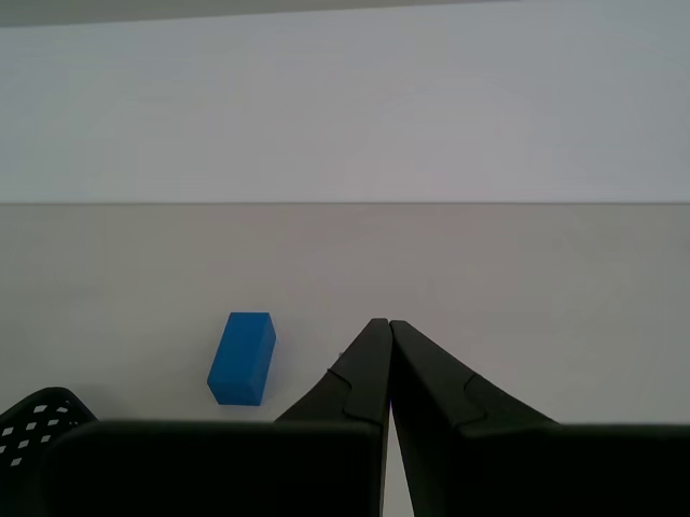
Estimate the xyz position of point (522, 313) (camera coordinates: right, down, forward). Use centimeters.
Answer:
(17.3, 5.4, 42.2)

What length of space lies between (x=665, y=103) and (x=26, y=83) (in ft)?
2.367

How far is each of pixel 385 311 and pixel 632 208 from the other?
0.358m

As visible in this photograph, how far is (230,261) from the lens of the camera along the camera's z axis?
50.5cm

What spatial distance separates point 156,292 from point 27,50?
0.996 feet

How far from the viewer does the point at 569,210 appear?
0.535 m

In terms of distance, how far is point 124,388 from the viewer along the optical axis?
39.0 centimetres

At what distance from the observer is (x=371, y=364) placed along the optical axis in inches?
3.03

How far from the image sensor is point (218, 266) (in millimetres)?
500

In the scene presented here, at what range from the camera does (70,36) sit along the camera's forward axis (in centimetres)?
44.6

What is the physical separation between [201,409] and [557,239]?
0.432 meters

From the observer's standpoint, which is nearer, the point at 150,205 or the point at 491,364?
the point at 491,364

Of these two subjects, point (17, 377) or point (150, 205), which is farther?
point (150, 205)

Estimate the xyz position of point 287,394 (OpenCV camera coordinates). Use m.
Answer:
(-0.059, 0.122, 0.378)

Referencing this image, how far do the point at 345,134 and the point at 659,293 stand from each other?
15.06 inches

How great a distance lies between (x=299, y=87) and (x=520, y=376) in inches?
14.84

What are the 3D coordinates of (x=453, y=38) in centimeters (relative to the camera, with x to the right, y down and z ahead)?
(10.3, -22.7, 42.2)

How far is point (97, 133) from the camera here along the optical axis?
0.518 m

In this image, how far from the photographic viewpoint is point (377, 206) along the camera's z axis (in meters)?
0.565

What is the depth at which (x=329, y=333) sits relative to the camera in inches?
16.54

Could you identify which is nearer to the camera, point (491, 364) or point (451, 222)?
point (491, 364)
